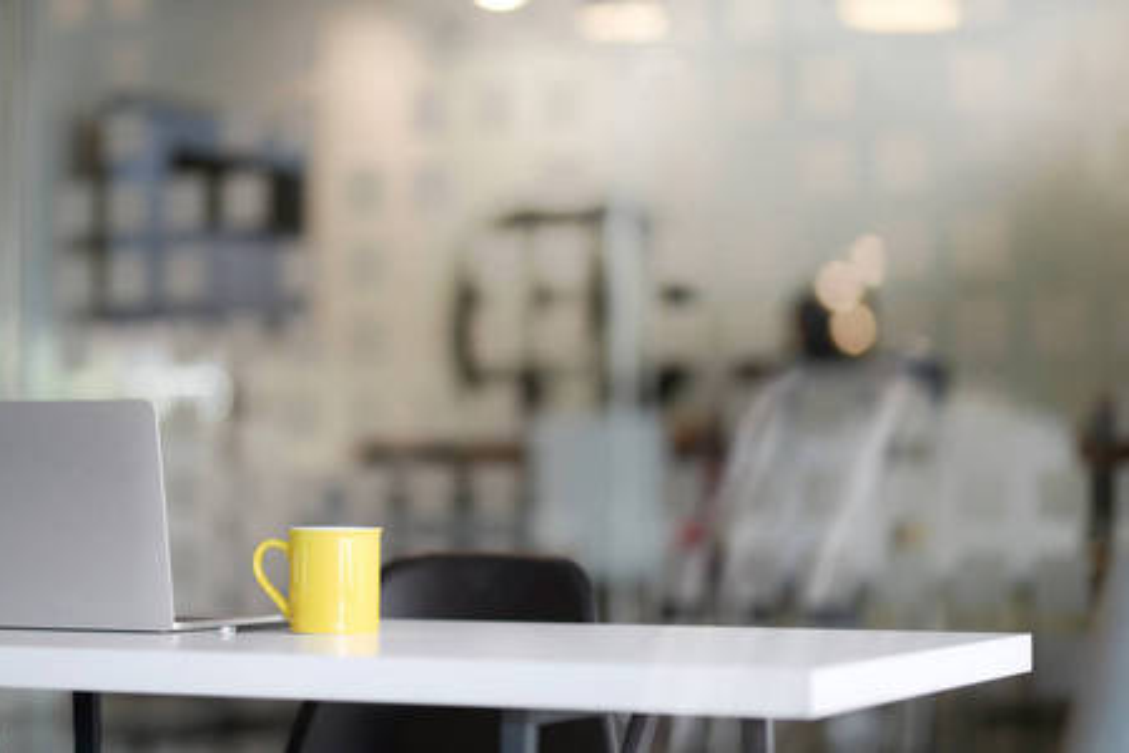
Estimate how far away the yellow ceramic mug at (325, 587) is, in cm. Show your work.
Opposite edges: (253, 574), (381, 574)
True size ≈ 12.7 cm
Apparent size = 381 − 253 = 128 px
Focal length ≈ 1960 px
Depth = focal length × true size / apparent size = 1960 × 12.7 / 128 = 194.5 cm
